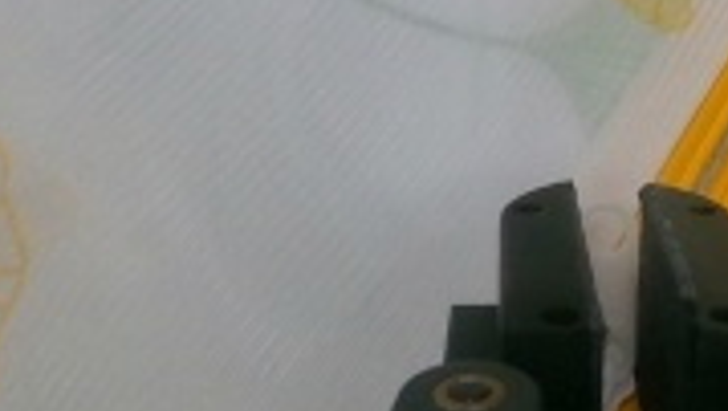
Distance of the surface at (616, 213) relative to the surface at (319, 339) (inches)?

I'd say 1.6 inches.

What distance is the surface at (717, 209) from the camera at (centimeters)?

9.4 centimeters.

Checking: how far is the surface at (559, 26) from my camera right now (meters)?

Close to 0.121 meters.

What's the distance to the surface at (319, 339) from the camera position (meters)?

About 0.112 meters from the camera.

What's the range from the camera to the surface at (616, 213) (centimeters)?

The depth is 11.0 centimeters.

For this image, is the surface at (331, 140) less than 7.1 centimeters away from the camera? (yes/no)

no

